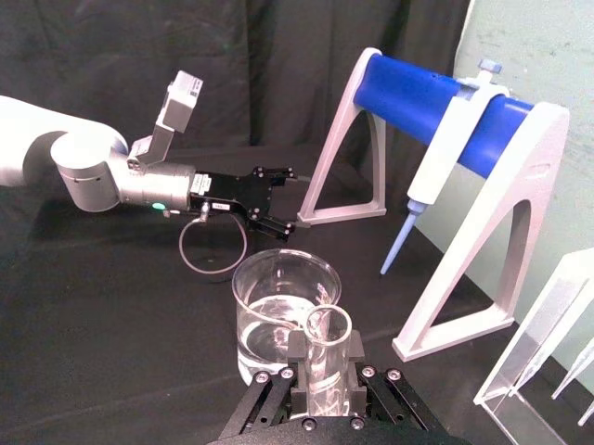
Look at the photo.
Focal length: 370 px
Of the surface at (363, 301) and the surface at (537, 67), the one farther from the camera is the surface at (537, 67).
The surface at (221, 229) lies at roughly 58cm from the camera.
The distance from the camera to the surface at (386, 300) is 49cm.
Of the surface at (301, 27) and the surface at (400, 190), the more distant from the viewpoint is the surface at (400, 190).
The camera sees the surface at (427, 227) at a depth of 107cm.
distance from the surface at (400, 190) to the surface at (386, 300) is roughly 63cm
distance from the surface at (363, 301) to the surface at (221, 229) is roughly 25cm
The straight-line distance between the surface at (301, 27) and the surface at (427, 227) is 64cm.
